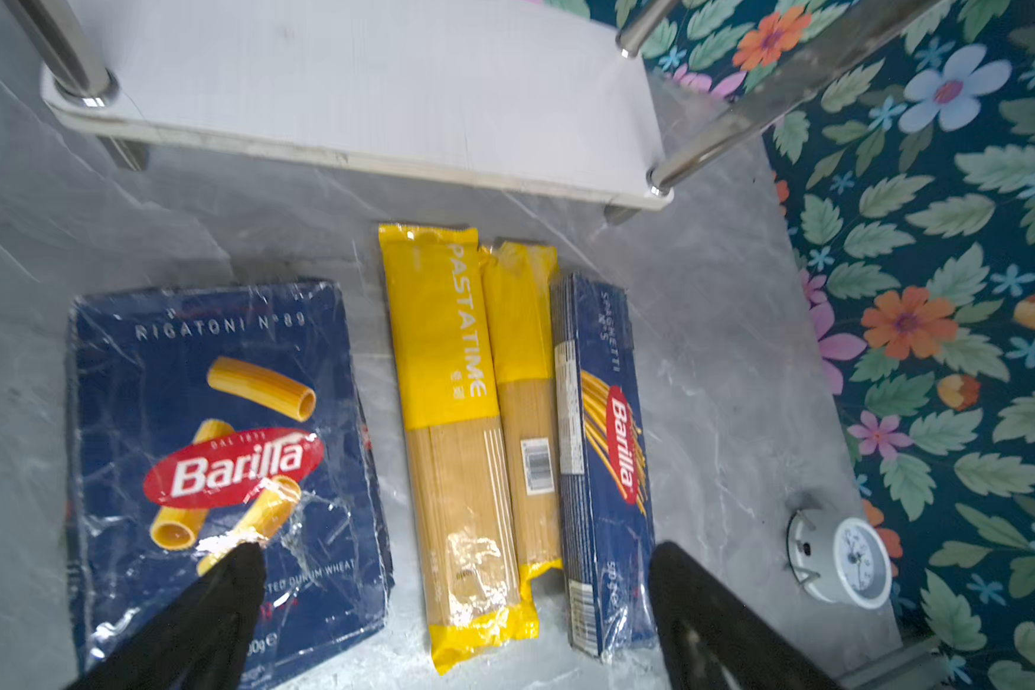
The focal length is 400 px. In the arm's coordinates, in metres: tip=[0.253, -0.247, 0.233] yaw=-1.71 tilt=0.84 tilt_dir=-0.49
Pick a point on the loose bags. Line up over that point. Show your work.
Loose bags: pixel (443, 411)
Spot straight below the gripper: (358, 514)
Gap right in the picture ≈ 0.066 m
Gap up in the picture ≈ 0.066 m
Picture right, in the arm's axes = (cos(yaw), sin(yaw)) = (cos(-1.71), sin(-1.71)) = (-0.139, -0.990)
Picture up, in the arm's axes = (-sin(yaw), cos(yaw)) = (0.990, -0.139)
Move = gap right × picture right + gap up × picture up = 0.066 × (-0.139, -0.990) + 0.066 × (0.990, -0.139) = (0.056, -0.075) m
Goal = tip + move = (0.253, -0.247) + (0.056, -0.075) = (0.309, -0.322) m
Length of the move = √(0.056² + (-0.075)²) = 0.094 m
Lined up to begin with (within 0.02 m)? 0.094 ≥ 0.02, so no
